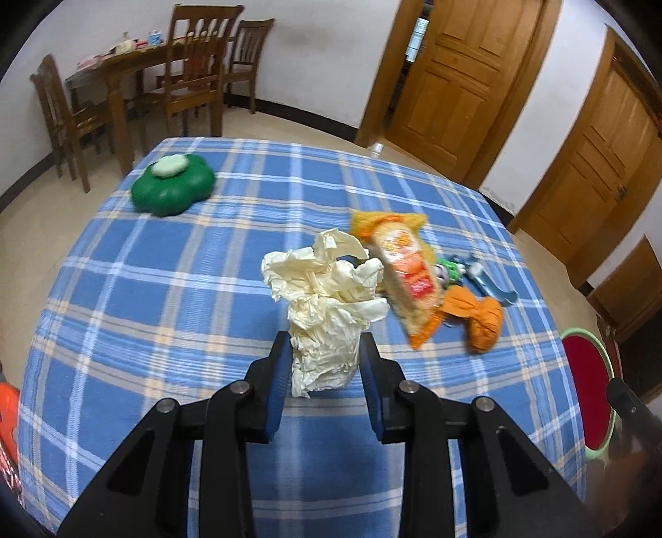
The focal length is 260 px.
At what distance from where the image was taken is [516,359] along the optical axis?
0.605ft

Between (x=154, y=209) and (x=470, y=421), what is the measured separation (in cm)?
26.8

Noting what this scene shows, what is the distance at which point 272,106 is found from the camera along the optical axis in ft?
5.940

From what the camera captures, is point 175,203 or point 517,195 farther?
point 517,195

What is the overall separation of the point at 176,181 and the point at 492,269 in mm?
354

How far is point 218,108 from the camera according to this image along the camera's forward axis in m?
1.206

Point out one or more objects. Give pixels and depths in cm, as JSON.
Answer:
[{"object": "worktop", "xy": [166, 298], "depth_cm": 15.7}]

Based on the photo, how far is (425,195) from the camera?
32.6 centimetres

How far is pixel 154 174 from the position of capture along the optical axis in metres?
0.194

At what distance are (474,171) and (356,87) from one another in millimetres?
1035

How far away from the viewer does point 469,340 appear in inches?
7.28

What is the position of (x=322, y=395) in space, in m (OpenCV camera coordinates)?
(-0.003, 0.074, 0.143)

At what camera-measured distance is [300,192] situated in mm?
264

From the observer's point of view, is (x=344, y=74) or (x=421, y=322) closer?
(x=421, y=322)

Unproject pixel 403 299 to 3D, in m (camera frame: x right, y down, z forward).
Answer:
(0.056, 0.019, 0.183)

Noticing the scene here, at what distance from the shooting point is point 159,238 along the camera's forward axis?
0.612 ft

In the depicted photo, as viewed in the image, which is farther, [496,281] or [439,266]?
[496,281]

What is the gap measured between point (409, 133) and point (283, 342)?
2194mm
